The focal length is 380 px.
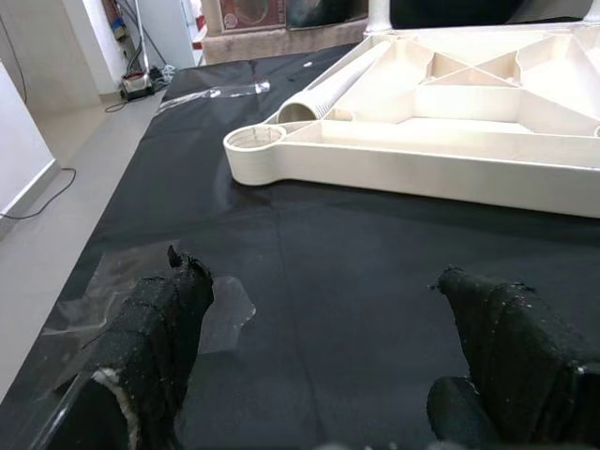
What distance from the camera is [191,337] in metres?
0.088

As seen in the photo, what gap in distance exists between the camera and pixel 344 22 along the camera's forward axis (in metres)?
1.047

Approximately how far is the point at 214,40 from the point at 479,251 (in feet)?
3.280

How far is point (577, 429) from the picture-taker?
0.199 ft

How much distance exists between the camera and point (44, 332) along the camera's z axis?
8.91 inches

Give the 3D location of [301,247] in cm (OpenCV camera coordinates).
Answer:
(-0.2, 1.5, 26.1)

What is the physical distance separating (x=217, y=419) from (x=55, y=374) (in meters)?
0.098

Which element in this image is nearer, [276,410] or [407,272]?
[276,410]

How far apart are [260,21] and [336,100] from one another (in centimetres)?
78.5

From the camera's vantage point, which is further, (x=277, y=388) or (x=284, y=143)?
(x=284, y=143)

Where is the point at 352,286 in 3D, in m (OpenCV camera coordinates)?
(0.028, 0.037, 0.225)

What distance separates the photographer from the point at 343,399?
6.70 inches

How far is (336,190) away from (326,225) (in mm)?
49

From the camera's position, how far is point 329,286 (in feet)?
0.748

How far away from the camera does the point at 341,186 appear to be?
32.1 centimetres

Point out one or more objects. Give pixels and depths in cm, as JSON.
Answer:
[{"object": "loose leg", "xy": [333, 85], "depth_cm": 41.5}, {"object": "empty corner socket", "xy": [256, 141], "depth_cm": 35.5}]

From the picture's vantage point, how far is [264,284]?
0.772 ft

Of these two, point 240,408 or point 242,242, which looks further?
point 242,242
